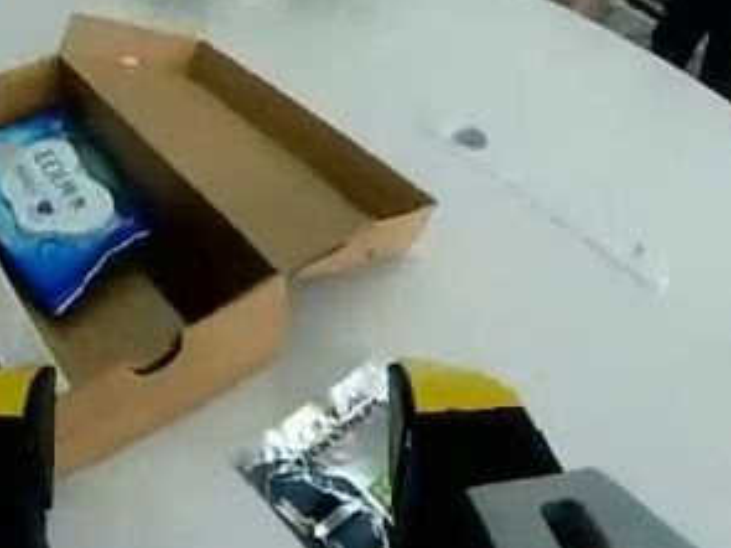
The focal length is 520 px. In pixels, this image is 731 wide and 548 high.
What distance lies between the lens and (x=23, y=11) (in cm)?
56.1

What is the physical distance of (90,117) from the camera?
1.154 feet

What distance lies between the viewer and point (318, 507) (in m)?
0.273

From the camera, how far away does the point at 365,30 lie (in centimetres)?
65.6

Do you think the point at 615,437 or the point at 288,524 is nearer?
the point at 288,524

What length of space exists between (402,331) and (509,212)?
0.170 m

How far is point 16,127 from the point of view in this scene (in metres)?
0.350

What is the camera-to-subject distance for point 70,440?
215 mm

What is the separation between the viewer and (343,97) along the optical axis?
53.4cm

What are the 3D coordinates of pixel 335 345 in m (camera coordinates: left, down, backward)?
(0.018, 0.047, -0.345)

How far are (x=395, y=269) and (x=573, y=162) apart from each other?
27.3cm

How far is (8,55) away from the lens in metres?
0.481

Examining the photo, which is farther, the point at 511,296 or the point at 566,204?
the point at 566,204

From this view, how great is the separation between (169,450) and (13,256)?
0.561 ft

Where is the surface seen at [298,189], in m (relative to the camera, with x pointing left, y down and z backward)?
(0.051, -0.064, -0.392)

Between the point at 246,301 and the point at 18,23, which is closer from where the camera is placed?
the point at 246,301

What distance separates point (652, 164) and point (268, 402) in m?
0.524

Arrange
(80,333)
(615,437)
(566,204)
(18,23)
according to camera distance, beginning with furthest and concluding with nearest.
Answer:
(18,23), (566,204), (615,437), (80,333)

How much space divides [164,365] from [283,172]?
0.220 metres

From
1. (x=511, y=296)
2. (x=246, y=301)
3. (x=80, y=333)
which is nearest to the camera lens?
(x=246, y=301)

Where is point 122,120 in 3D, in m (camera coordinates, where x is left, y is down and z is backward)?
(0.163, -0.102, -0.315)

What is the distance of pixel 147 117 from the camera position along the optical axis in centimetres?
34.5

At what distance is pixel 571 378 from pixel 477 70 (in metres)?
0.428
